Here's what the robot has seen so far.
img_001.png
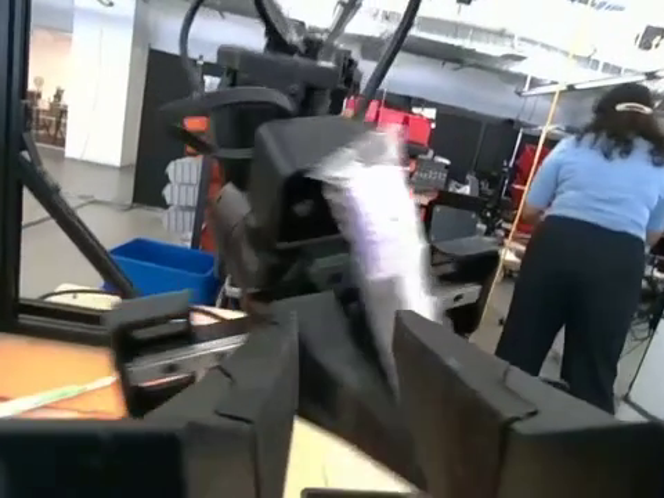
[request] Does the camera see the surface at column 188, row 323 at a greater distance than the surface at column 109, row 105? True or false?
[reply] False.
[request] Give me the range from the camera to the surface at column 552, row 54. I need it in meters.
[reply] 4.71m.
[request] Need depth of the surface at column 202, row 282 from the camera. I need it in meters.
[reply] 2.11m.
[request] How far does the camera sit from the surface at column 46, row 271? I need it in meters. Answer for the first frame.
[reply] 2.54m.
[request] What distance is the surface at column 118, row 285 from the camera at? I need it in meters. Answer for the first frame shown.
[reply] 0.55m.
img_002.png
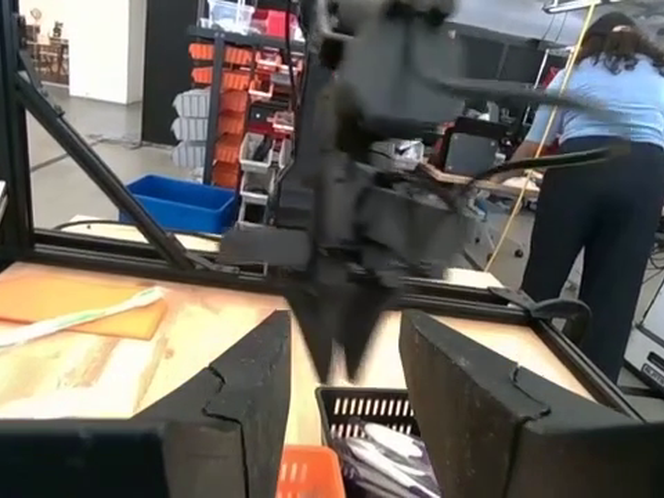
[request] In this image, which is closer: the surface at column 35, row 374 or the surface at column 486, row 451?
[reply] The surface at column 486, row 451.
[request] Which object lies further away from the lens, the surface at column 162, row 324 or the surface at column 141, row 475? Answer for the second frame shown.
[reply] The surface at column 162, row 324.
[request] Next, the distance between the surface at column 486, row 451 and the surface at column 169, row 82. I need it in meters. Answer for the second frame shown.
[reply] 3.98m.
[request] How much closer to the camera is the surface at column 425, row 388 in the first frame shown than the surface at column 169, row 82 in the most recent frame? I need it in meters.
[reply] 3.46m.
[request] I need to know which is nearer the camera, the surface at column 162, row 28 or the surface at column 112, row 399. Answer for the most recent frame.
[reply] The surface at column 112, row 399.
